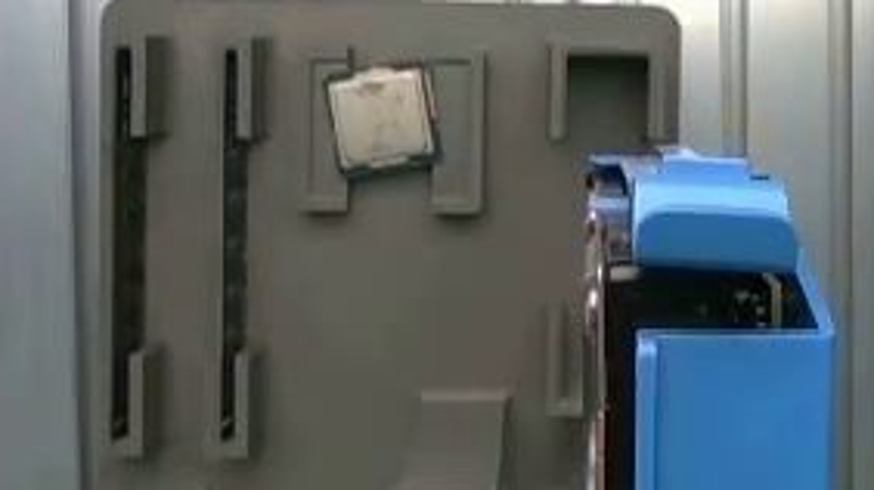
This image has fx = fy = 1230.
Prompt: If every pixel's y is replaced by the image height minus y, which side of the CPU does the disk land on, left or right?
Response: Right

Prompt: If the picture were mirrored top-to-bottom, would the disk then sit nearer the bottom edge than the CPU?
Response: No

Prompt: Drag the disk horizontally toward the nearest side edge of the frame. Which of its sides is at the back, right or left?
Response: Left

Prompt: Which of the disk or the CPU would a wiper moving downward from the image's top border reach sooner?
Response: The CPU

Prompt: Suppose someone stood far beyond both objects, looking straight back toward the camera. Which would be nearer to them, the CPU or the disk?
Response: The CPU

